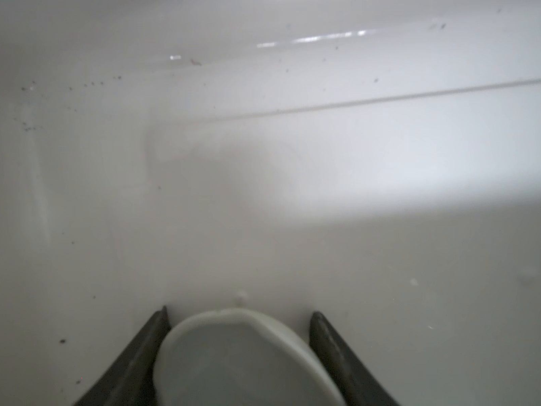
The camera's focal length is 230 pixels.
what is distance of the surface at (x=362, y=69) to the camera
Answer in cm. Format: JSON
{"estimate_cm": 8.4}
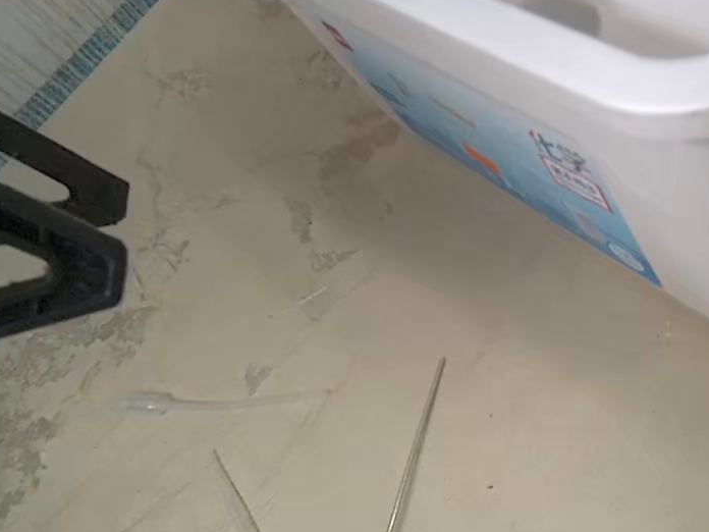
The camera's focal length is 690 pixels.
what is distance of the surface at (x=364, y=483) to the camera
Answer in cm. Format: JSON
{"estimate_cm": 33.2}
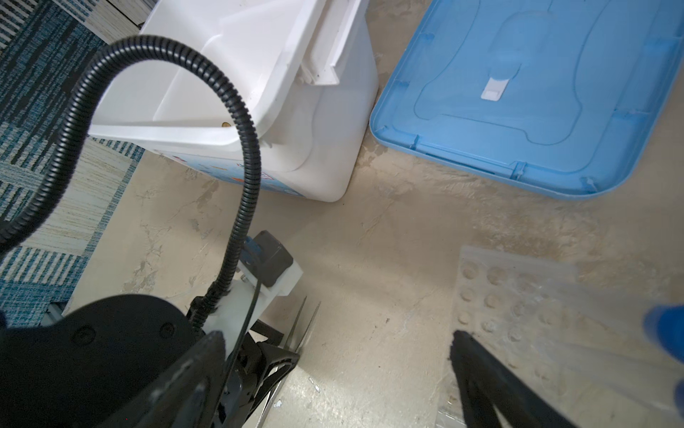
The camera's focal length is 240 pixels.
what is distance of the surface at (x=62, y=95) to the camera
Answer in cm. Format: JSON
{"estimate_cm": 53.2}
